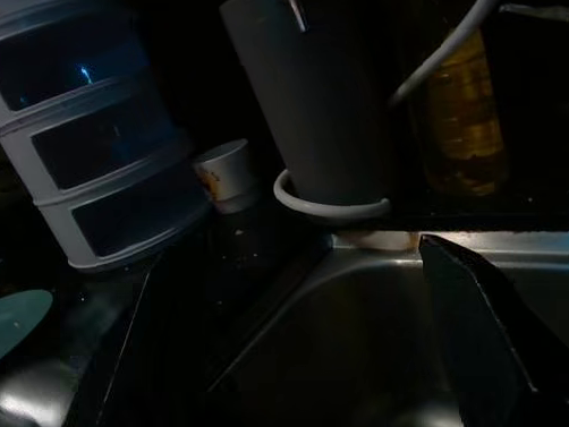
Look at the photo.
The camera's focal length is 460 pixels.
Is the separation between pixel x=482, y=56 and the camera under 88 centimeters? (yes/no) yes
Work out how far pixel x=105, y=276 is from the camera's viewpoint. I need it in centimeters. 57.6 centimeters
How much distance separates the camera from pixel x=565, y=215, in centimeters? 34.2 centimeters
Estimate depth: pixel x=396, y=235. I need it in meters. 0.433 meters
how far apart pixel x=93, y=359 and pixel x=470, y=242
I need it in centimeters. 36.1 centimeters
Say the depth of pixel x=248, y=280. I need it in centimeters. 43.2 centimeters
